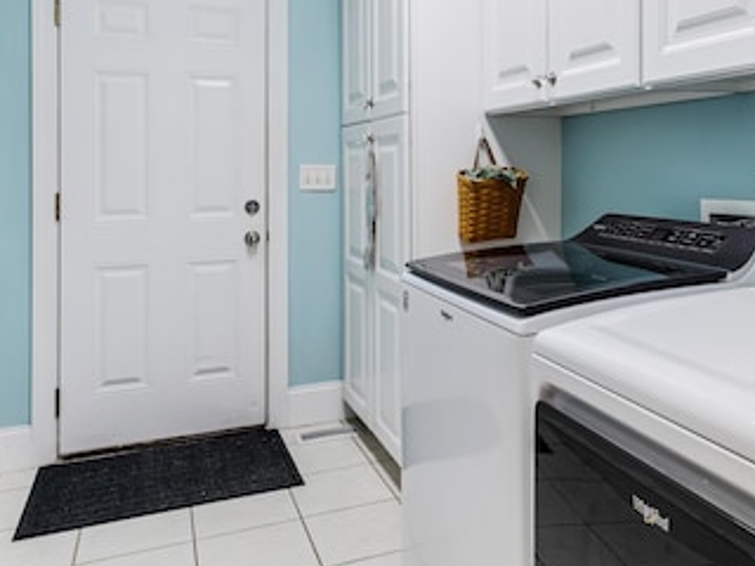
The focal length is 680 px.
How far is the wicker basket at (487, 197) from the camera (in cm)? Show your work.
Edge pixels: (485, 136), (464, 245)
Real span ≈ 36.7 cm
Apparent span = √((485 - 464)² + (245 - 136)²) = 111 px
Depth = focal length · real span / apparent span = 680 · 36.7 / 111 = 224.8 cm
